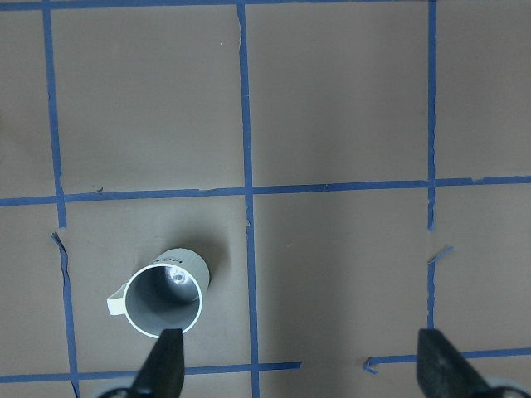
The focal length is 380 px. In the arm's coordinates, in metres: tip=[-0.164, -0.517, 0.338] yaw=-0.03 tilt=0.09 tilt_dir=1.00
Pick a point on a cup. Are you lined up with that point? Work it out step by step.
Cup: pixel (165, 297)
Where the gripper would land: (267, 235)
Error right in the image ~ -0.135 m
Error up in the image ~ -0.078 m
Image right, in the arm's axes = (cos(yaw), sin(yaw)) = (cos(-0.03), sin(-0.03)) = (1.000, -0.030)
Image up, in the arm's axes = (-sin(yaw), cos(yaw)) = (0.030, 1.000)
Move = error right * image right + error up * image up = -0.135 * (1.000, -0.030) + (-0.078) * (0.030, 1.000) = (-0.137, -0.074) m
New position = tip + move = (-0.164, -0.517) + (-0.137, -0.074) = (-0.301, -0.591) m
Length of the move = sqrt((-0.137)**2 + (-0.074)**2) = 0.156 m
Lined up (within 0.02 m)? 0.156 >= 0.02, so no
